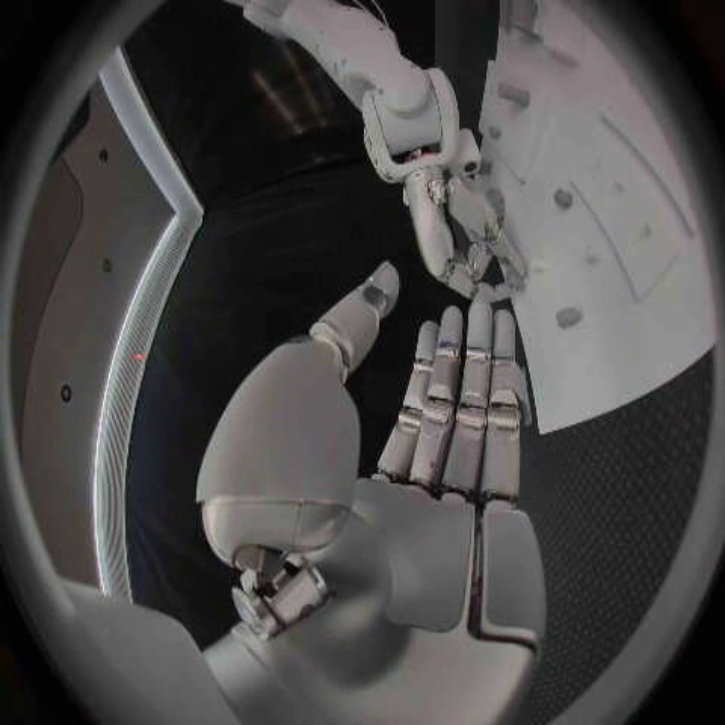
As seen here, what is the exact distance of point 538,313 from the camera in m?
0.199

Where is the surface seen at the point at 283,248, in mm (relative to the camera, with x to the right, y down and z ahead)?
(-463, -509, 1018)

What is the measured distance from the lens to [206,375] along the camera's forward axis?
0.743m

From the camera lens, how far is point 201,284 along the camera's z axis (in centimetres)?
96.7

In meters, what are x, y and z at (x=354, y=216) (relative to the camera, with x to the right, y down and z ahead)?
(-0.073, -0.679, 1.077)

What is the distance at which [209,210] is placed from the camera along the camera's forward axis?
127.9 centimetres

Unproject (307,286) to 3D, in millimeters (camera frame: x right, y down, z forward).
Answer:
(-271, -281, 891)

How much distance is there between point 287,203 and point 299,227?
1.034ft

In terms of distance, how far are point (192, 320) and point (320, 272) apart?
75.0cm

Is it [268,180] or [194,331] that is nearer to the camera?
[194,331]

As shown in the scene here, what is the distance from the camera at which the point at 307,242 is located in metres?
1.020

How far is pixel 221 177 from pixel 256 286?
1.034 metres

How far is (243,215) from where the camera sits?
3.973 ft

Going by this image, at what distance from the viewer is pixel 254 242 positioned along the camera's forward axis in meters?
1.067

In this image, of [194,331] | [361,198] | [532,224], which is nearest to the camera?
[532,224]

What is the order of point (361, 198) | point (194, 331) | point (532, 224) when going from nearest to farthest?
point (532, 224)
point (194, 331)
point (361, 198)

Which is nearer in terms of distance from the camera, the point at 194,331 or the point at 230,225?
the point at 194,331

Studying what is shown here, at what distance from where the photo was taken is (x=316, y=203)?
116.9 cm

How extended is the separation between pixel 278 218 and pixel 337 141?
0.628 m

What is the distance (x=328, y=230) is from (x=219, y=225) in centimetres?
95.3

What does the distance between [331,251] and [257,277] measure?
401 mm

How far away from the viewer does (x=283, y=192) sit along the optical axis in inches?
50.21

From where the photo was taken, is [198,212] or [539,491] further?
[198,212]
